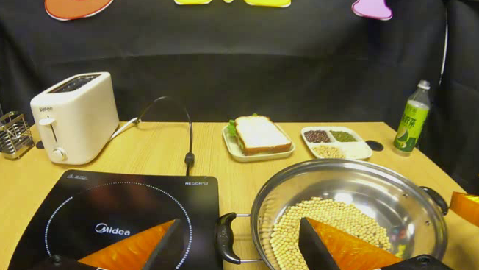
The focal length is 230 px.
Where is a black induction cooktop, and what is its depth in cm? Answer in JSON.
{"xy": [98, 207], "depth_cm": 25.1}
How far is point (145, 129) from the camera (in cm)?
56.9
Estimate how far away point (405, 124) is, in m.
0.469
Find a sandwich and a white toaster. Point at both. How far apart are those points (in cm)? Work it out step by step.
Sandwich: at (261, 139), depth ≈ 49.2 cm
White toaster: at (76, 107), depth ≈ 34.5 cm
Difference across the image ≈ 35.0 cm
Depth difference = 49.2 - 34.5 = 14.7 cm
Straight-line distance = sqrt(difference across the image^2 + depth difference^2) = sqrt(35.0^2 + 14.7^2) = 38.0 cm
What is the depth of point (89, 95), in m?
0.394
